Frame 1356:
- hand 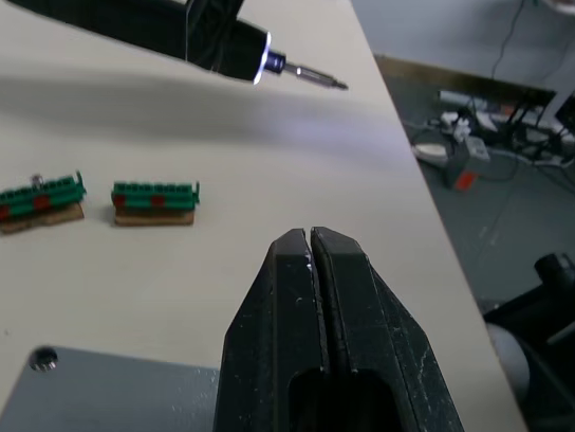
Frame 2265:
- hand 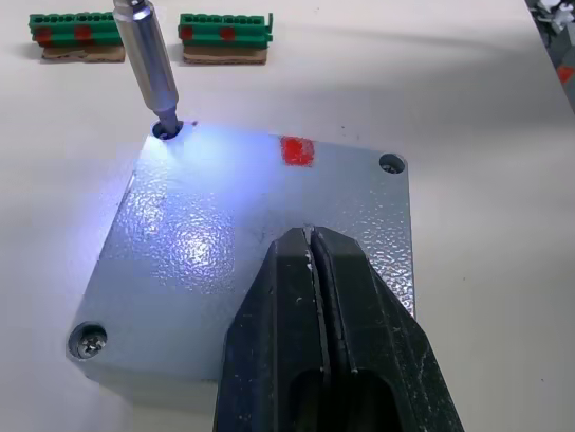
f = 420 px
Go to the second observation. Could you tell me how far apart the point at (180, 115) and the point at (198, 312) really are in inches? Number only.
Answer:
4.7
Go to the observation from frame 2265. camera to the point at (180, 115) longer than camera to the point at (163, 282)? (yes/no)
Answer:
yes
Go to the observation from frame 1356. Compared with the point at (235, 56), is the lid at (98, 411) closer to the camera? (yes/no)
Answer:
yes
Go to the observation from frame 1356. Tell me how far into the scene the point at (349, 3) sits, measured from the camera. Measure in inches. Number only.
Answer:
22.3
